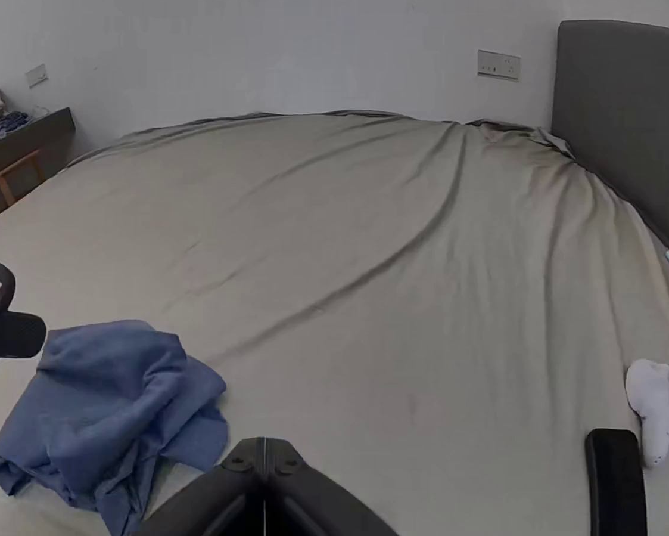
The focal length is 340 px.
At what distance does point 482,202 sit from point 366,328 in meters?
0.420

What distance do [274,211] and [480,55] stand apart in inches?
44.36

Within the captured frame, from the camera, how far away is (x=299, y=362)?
33.0 centimetres

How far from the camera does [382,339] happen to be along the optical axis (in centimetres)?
35.7

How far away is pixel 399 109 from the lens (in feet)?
4.208

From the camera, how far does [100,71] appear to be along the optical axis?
1.197 m

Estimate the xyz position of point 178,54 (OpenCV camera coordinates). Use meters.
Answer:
(-0.612, -0.943, 1.175)

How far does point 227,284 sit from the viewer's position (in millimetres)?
426

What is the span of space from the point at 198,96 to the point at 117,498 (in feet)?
4.979

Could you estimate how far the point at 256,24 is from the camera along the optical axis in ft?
3.628

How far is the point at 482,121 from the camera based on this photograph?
124.6cm

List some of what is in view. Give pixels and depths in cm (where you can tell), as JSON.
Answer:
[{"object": "crumpled blue short-sleeved shirt", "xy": [114, 402]}, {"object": "wall shelf", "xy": [2, 154], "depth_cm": 92.8}, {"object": "white sock", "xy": [650, 402]}]

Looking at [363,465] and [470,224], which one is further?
[470,224]

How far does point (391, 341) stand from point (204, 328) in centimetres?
21.0

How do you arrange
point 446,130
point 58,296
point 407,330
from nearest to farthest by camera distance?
point 407,330, point 58,296, point 446,130

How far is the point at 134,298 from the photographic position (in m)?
0.404

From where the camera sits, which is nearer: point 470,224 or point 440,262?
point 440,262

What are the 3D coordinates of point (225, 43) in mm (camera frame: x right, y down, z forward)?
(-392, -931, 1155)
